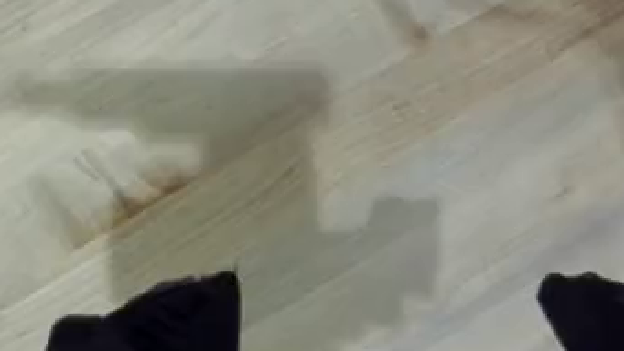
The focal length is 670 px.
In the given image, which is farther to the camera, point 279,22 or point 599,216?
point 599,216

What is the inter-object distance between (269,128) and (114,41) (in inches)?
3.89

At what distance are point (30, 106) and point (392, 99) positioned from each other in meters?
0.206

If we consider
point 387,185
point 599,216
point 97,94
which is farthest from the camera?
point 599,216

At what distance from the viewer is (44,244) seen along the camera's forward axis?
1.179 feet

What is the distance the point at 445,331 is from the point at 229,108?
0.189 meters

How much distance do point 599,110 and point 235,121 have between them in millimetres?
223

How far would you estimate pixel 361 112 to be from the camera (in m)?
0.399

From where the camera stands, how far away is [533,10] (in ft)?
1.382

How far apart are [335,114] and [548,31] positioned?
137mm

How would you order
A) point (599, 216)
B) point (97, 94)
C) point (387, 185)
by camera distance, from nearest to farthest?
point (97, 94) → point (387, 185) → point (599, 216)

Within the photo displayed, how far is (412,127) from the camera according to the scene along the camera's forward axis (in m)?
0.406

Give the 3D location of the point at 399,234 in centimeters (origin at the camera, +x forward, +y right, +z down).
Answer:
(40.5, 5.2, 3.6)

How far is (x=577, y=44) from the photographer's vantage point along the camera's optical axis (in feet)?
1.404

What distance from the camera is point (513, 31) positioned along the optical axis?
1.373 ft

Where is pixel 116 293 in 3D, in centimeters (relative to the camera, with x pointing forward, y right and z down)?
(36.9, -11.2, 6.7)

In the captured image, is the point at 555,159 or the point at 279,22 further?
the point at 555,159

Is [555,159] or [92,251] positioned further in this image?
[555,159]

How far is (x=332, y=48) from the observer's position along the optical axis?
0.394 m

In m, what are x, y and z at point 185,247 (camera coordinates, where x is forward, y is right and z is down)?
(0.377, -0.073, 0.042)

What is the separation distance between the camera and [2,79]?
35.4cm

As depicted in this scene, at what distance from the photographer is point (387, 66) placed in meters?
0.402

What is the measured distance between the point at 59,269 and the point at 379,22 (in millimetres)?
231
